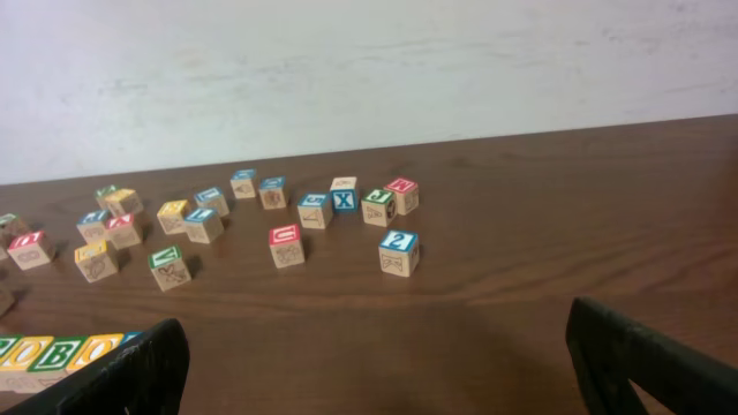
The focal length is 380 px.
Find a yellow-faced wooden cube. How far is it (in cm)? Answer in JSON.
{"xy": [173, 213], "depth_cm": 45.0}
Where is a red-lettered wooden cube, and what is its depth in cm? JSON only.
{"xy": [31, 251], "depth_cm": 43.0}
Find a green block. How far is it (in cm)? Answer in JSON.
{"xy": [167, 255], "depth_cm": 37.5}
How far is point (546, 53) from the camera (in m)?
0.53
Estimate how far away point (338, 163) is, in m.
0.59
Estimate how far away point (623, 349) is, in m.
0.07
